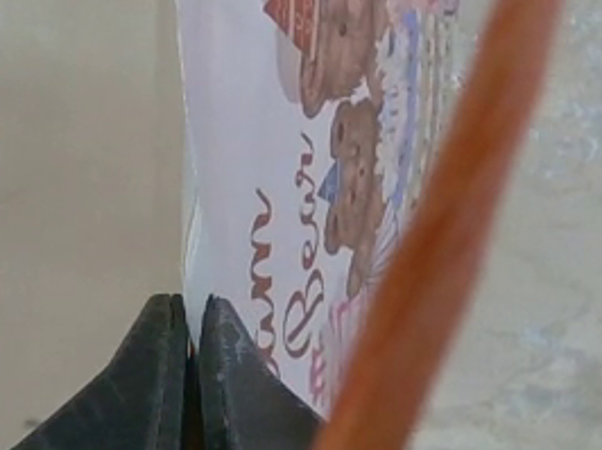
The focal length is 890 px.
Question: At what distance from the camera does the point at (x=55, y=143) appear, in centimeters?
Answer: That's 39.8 cm.

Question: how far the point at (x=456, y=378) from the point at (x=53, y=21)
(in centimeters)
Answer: ~25.4 cm

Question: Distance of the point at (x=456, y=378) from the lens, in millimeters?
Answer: The depth is 441 mm.

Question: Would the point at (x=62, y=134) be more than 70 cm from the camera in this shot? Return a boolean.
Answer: False

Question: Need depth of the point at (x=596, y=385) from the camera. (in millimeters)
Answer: Depth: 450 mm.

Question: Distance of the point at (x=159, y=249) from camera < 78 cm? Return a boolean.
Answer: True

